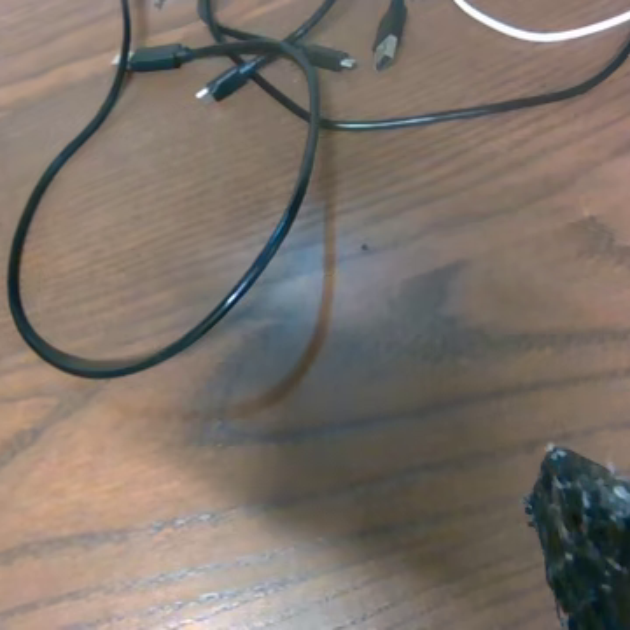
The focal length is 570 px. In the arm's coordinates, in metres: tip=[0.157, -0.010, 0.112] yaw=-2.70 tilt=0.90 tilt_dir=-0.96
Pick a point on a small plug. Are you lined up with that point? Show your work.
Small plug: at (391, 27)
Where the gripper would land, going straight down: (306, 557)
Error right in the picture ≈ 0.056 m
Error up in the picture ≈ 0.238 m
Picture right, in the arm's axes = (cos(yaw), sin(yaw)) = (cos(-2.70), sin(-2.70)) = (-0.904, -0.427)
Picture up, in the arm's axes = (-sin(yaw), cos(yaw)) = (0.427, -0.904)
Move = error right × picture right + error up × picture up = 0.056 × (-0.904, -0.427) + 0.238 × (0.427, -0.904) = (0.051, -0.239) m
Goal = tip + move = (0.157, -0.010) + (0.051, -0.239) = (0.208, -0.249) m
Length of the move = √(0.051² + (-0.239)²) = 0.244 m
Lined up (within 0.02 m)? 0.244 ≥ 0.02, so no
